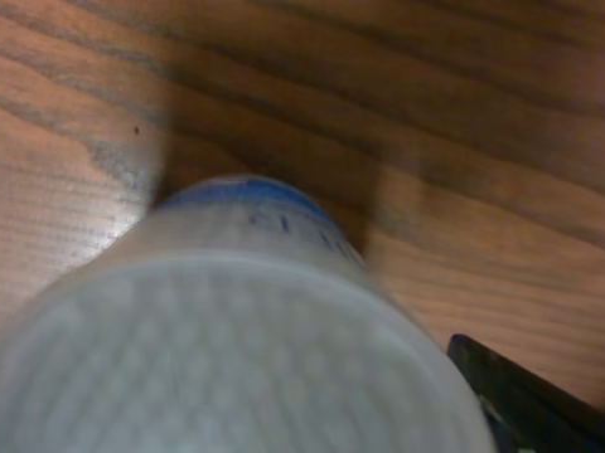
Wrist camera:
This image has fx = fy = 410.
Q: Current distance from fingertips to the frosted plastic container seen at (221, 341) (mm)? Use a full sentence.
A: The frosted plastic container lies roughly 43 millimetres from the fingertips.
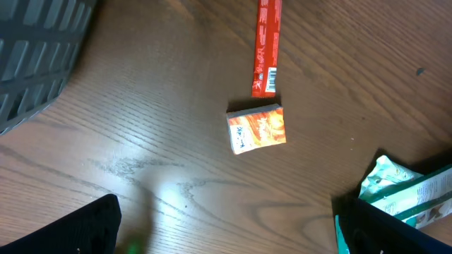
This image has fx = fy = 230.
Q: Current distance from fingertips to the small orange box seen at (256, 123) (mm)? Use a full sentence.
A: The small orange box lies roughly 206 millimetres from the fingertips.
